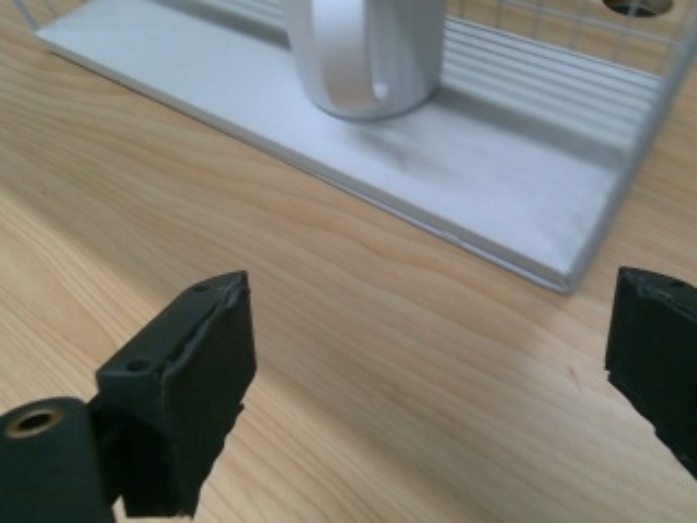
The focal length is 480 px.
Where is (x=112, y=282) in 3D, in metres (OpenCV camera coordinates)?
(-0.115, 0.010, 0.243)

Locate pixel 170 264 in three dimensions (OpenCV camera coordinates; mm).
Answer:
(-87, 2, 244)

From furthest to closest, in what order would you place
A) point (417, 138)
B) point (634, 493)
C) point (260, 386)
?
1. point (417, 138)
2. point (260, 386)
3. point (634, 493)

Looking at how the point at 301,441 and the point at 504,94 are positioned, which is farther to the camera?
the point at 504,94

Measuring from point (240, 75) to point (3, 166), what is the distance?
0.494 feet

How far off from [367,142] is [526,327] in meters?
0.124

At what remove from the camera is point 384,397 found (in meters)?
0.194

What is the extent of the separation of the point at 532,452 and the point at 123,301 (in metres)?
0.195

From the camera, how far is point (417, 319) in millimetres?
210

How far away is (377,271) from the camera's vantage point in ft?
0.742

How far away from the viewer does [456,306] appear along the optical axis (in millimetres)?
210

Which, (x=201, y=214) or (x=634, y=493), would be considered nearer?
(x=634, y=493)

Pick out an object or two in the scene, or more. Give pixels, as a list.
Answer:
- mug [367,55]

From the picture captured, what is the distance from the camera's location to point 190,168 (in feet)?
0.916

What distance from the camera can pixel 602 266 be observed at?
210 mm

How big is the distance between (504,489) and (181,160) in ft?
0.785

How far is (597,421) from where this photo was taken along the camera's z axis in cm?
17.6

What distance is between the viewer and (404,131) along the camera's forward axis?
0.824 ft
